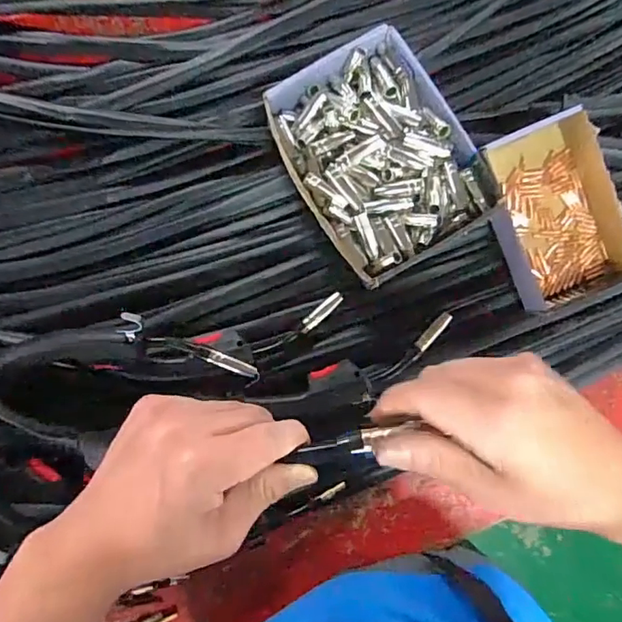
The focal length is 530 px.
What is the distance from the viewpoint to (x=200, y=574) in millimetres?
622

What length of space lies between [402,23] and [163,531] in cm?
67.3

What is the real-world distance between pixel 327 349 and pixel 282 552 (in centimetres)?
25.2

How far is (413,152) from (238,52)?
26.2cm

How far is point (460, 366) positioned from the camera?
0.294 metres

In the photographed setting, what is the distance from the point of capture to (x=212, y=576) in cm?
62.1

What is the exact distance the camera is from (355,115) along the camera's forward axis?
1.964 feet

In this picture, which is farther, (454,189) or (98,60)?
(98,60)

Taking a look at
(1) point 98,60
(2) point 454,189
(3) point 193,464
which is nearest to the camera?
(3) point 193,464

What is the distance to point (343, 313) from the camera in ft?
1.982

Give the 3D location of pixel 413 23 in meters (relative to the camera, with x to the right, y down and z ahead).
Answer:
(0.135, -0.376, 0.689)

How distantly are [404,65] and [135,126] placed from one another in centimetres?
33.2

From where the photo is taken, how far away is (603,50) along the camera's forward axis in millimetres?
692

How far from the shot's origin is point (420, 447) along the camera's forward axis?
28.7 centimetres

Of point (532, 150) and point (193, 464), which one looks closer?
point (193, 464)

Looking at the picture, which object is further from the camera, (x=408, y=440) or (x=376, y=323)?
(x=376, y=323)

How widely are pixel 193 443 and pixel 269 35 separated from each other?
0.580m

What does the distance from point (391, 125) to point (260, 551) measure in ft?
1.688

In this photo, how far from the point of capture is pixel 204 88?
666 mm

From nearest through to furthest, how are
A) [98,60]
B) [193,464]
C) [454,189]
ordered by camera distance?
[193,464] → [454,189] → [98,60]

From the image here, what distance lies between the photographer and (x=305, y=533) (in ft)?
2.080

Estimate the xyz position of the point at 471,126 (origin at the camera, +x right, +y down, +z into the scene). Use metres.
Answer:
(0.202, -0.232, 0.661)

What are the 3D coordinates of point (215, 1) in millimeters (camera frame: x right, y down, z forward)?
(-124, -404, 694)
